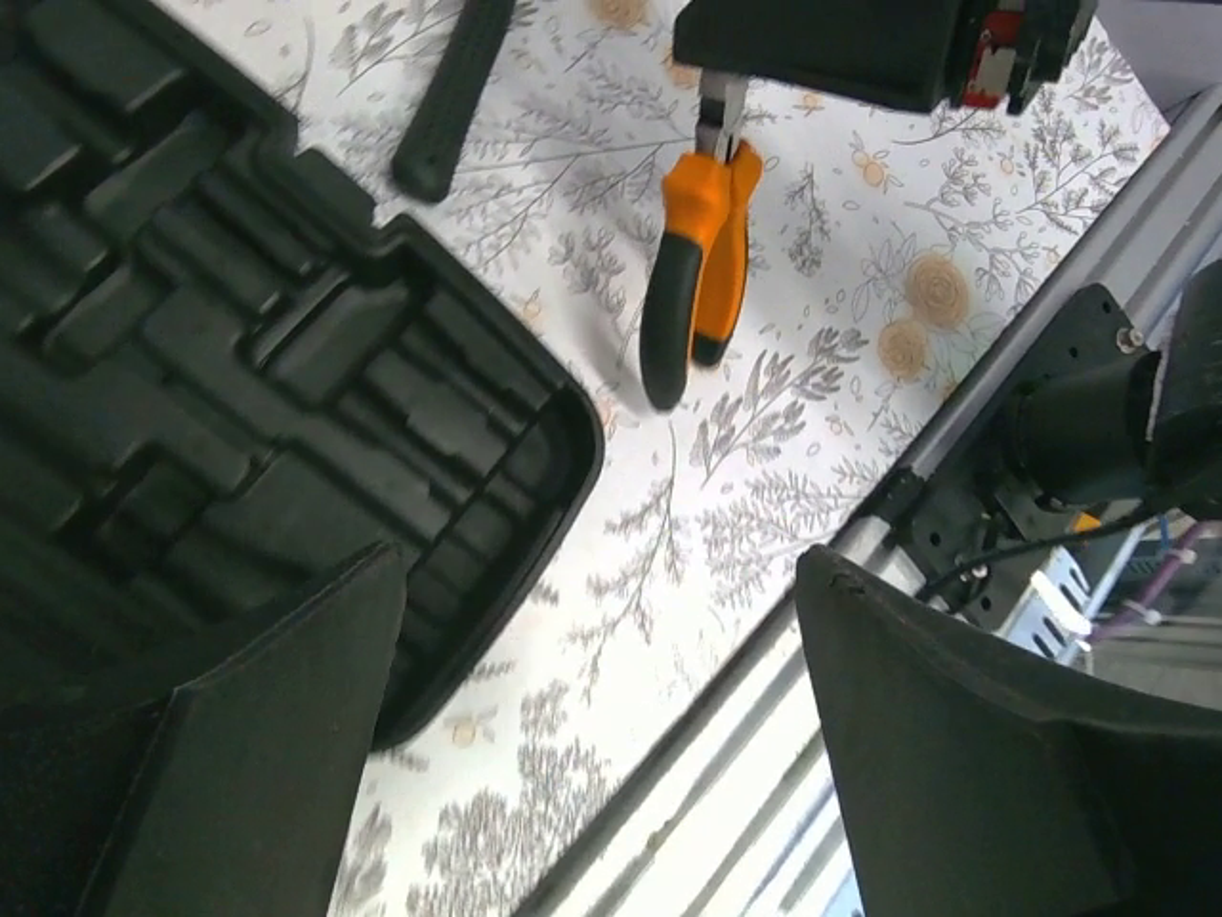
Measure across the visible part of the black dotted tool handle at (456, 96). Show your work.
Real size ≈ 1.8 cm
Edge pixels: (427, 86), (476, 103)
Size in the image = √((476 − 427)² + (103 − 86)²) = 52 px
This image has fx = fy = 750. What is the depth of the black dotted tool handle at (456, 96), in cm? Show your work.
Distance = focal length × real size / size in the image = 750 × 1.8 / 52 = 26.0 cm
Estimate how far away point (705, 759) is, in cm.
28.6
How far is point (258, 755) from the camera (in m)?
0.088
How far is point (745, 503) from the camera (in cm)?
30.9
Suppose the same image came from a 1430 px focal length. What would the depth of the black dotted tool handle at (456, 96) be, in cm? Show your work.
Distance = focal length × real size / size in the image = 1430 × 1.8 / 52 = 49.5 cm
